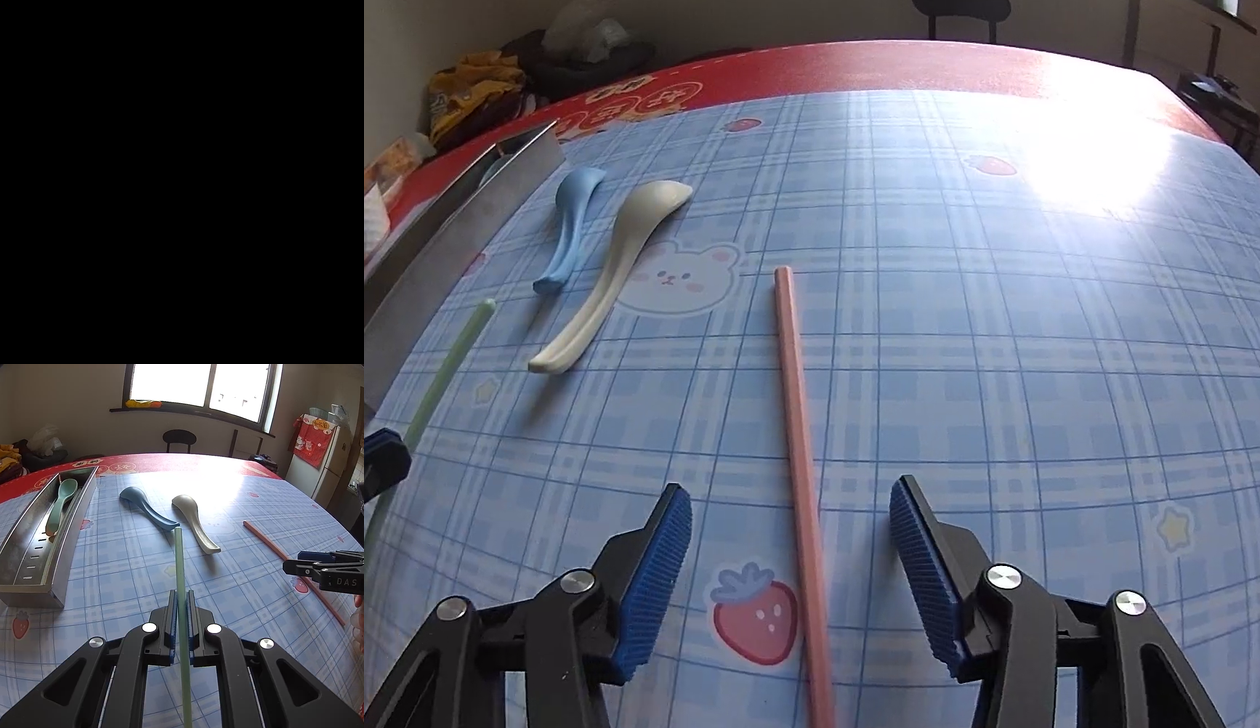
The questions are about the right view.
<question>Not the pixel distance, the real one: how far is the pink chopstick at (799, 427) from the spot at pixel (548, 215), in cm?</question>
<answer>About 25.5 centimetres</answer>
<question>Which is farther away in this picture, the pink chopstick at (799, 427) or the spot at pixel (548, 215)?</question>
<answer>The spot at pixel (548, 215)</answer>
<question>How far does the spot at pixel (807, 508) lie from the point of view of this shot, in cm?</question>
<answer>About 12.3 centimetres</answer>
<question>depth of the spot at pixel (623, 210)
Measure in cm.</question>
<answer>About 21.5 centimetres</answer>
